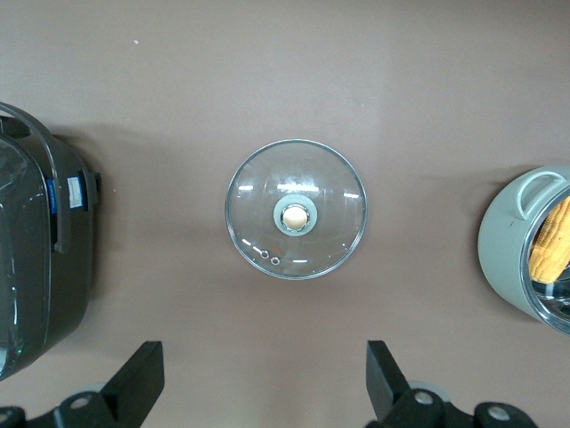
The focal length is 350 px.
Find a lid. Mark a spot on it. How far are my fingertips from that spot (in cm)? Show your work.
Where the fingertips would meet: at (266, 348), depth ~ 16.4 cm
Lid: at (296, 202), depth ~ 55.2 cm
Ahead = object depth - fingertip depth = 55.2 - 16.4 = 38.8 cm
Right of the fingertips ~ 2.4 cm
Down from the fingertips ~ -8.6 cm
Straight-line distance = sqrt(ahead**2 + right**2 + down**2) = sqrt(38.8**2 + 2.4**2 + (-8.6)**2) = 39.8 cm
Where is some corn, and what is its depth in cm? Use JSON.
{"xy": [549, 259], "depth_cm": 50.2}
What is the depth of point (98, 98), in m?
0.56
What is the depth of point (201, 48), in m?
0.55
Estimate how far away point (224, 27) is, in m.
0.54
